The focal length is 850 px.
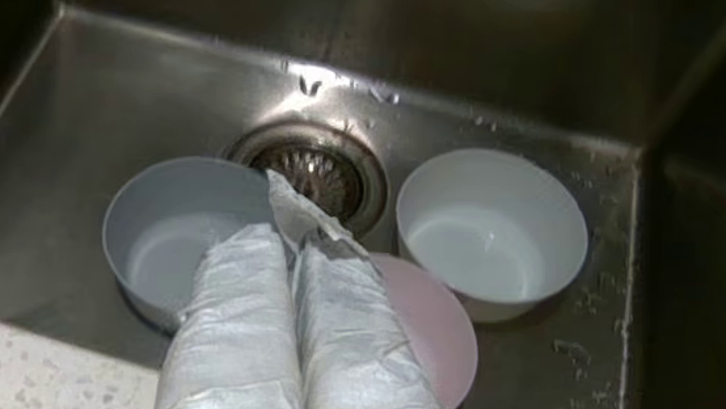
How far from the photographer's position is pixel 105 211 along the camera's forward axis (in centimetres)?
55.3

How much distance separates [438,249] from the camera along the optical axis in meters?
0.581

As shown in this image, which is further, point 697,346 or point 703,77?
point 703,77

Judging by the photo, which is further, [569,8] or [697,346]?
[569,8]

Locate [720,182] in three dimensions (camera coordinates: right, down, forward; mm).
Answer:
(202, -10, 540)

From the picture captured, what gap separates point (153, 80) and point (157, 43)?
0.039 m

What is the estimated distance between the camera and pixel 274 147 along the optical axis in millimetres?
613

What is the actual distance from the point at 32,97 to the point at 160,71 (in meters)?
0.098

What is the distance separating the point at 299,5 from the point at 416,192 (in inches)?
6.45

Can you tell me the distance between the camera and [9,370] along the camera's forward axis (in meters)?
0.246

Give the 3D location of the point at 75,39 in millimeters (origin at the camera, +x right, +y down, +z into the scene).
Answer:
(-222, -127, 642)

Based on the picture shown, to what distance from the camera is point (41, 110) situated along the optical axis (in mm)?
595

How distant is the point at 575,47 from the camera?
615mm

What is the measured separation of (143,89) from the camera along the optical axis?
625 millimetres

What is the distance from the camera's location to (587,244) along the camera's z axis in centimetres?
57.0

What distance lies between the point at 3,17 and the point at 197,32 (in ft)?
0.482

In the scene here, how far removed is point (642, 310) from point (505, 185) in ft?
0.388

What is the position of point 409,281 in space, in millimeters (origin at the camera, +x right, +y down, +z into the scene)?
(26, 48, 530)

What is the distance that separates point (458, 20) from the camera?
619 mm

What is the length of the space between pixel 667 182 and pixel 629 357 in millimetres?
125
